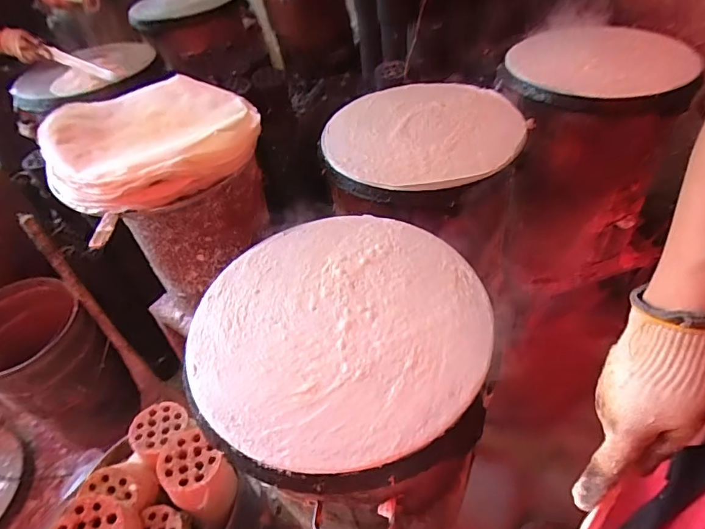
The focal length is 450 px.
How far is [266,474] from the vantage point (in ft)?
1.532

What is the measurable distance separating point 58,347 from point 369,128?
921 mm

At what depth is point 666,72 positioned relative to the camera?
92.7 centimetres

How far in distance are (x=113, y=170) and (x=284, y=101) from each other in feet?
2.668

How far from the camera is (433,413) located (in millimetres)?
477

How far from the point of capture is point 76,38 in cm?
225.3

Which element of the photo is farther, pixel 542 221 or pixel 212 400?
pixel 542 221

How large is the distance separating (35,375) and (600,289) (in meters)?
1.629

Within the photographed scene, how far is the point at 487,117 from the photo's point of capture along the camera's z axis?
2.981ft

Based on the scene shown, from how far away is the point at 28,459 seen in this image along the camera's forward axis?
4.266 feet

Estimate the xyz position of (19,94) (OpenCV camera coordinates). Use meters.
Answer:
(-0.937, -0.479, 1.279)

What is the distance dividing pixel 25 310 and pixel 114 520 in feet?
2.577

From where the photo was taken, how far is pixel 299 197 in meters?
1.306

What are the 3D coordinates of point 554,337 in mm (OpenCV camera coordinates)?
(653, 238, 1470)

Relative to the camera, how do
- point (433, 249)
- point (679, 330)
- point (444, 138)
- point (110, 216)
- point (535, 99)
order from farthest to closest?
1. point (535, 99)
2. point (444, 138)
3. point (110, 216)
4. point (433, 249)
5. point (679, 330)

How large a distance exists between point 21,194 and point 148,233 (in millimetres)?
649

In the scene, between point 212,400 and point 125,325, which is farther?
point 125,325

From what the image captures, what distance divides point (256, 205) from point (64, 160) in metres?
0.341

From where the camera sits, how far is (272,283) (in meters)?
0.627

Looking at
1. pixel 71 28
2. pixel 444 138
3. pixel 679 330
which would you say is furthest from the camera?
pixel 71 28

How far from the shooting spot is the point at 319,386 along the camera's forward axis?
1.666 ft

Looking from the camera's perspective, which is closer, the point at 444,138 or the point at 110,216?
the point at 110,216

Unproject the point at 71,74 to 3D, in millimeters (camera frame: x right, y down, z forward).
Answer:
(-780, -529, 1264)
